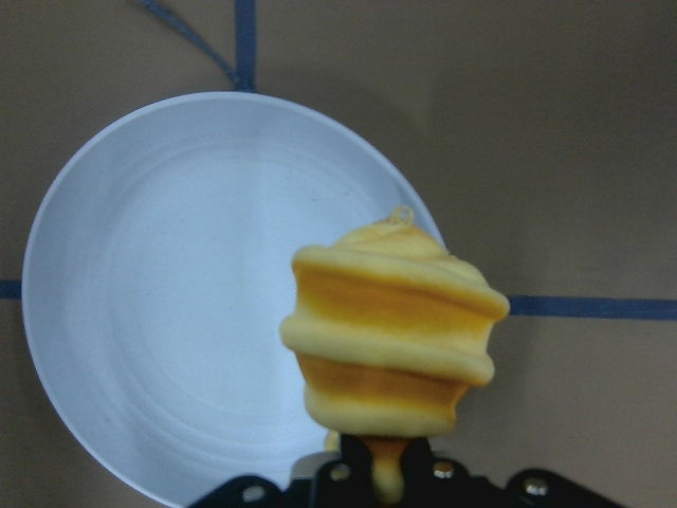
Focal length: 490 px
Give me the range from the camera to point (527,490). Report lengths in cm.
I'd estimate 10.3 centimeters.

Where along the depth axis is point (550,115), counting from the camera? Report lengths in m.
Somewhere near 0.223 meters.

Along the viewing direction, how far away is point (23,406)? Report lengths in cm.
About 27.1 centimeters.

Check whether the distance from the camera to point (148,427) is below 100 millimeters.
no

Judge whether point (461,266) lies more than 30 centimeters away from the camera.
no

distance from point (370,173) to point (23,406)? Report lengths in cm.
Close to 23.1 centimeters.

